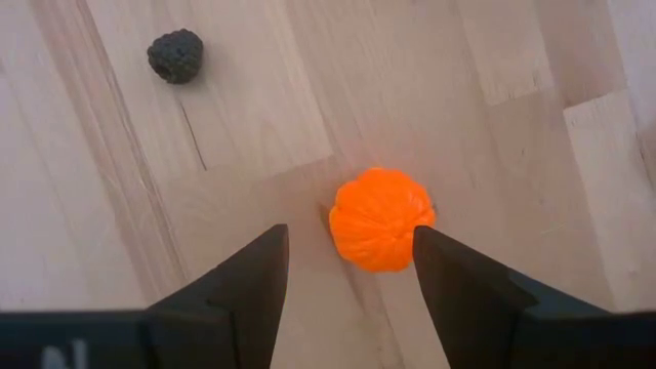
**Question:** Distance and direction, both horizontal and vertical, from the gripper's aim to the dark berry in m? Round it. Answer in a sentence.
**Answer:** To line the gripper up with the dark berry, it should move 0.08 m left and 0.06 m up.

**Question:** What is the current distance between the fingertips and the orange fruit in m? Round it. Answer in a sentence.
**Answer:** The straight-line distance between the gripper tips and the orange fruit is 0.04 m.

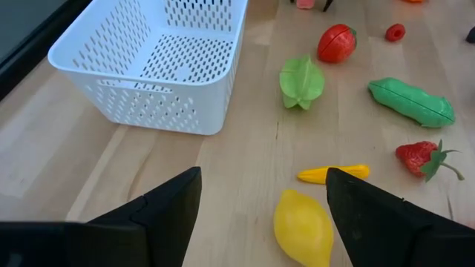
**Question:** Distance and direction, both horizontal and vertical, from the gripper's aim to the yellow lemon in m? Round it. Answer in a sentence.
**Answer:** To line the gripper up with the yellow lemon, it should move 0.04 m right and 0.06 m down.

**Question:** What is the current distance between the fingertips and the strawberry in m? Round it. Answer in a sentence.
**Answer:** The straight-line distance between the gripper tips and the strawberry is 0.19 m.

